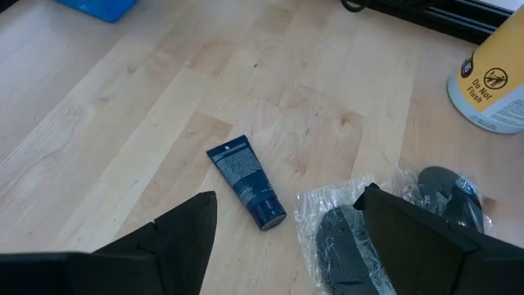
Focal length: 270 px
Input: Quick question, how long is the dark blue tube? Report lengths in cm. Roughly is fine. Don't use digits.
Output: ten centimetres
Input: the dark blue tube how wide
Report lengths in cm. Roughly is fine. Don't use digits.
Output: three centimetres
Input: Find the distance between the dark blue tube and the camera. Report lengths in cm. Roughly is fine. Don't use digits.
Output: twenty-five centimetres
